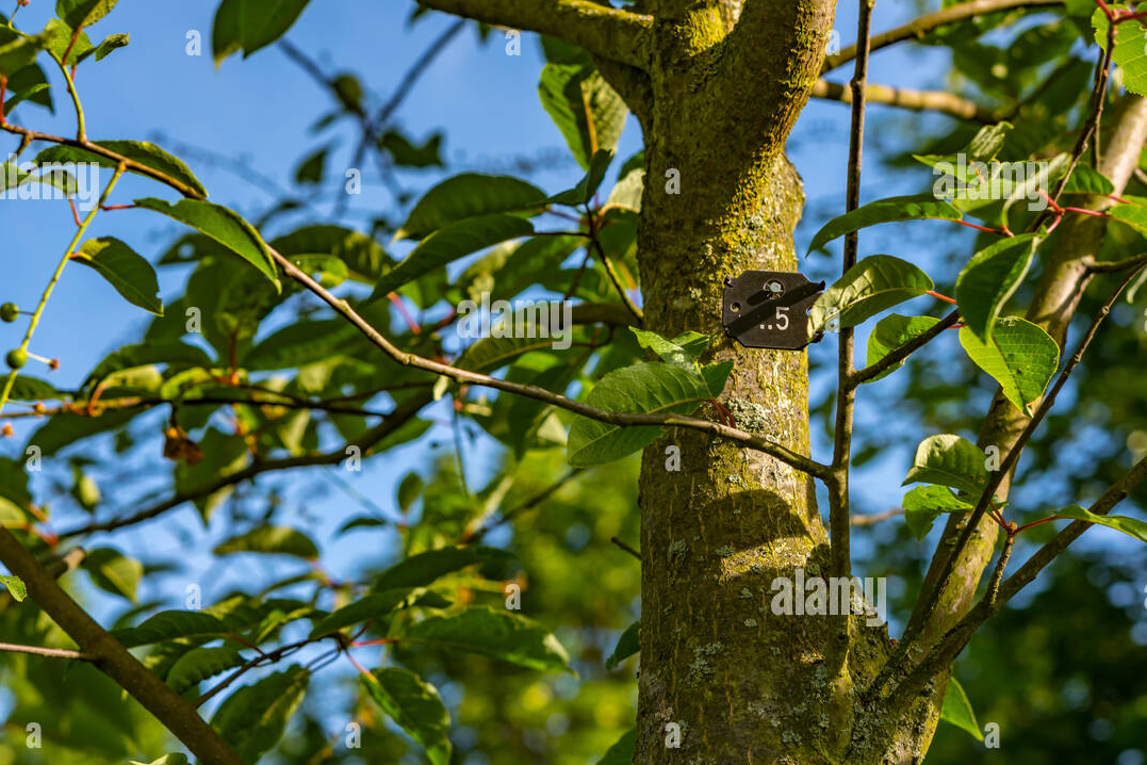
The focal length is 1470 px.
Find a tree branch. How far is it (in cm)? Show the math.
Position in the image: (543, 392)
Opposite edges: (274, 260), (831, 475)
Span in pixels = sqrt((831 - 274)^2 + (475 - 260)^2) = 597 px
Physical span ≈ 30.5 cm
Depth = focal length * physical span / span in pixels = 1470 * 30.5 / 597 = 75.1 cm
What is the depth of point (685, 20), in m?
0.920
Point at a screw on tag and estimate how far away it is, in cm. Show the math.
Position in the image: (768, 308)
Opposite edges: (721, 311), (810, 307)
Span in pixels = sqrt((810 - 721)^2 + (311 - 307)^2) = 89 px
Physical span ≈ 5.3 cm
Depth = focal length * physical span / span in pixels = 1470 * 5.3 / 89 = 87.5 cm
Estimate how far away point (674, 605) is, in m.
0.810
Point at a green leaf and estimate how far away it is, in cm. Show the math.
Position in the image: (131, 153)
Opposite edges: (39, 151), (206, 188)
Span in pixels = sqrt((206 - 39)^2 + (188 - 151)^2) = 171 px
Physical span ≈ 9.6 cm
Depth = focal length * physical span / span in pixels = 1470 * 9.6 / 171 = 82.5 cm
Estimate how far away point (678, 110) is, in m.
0.899
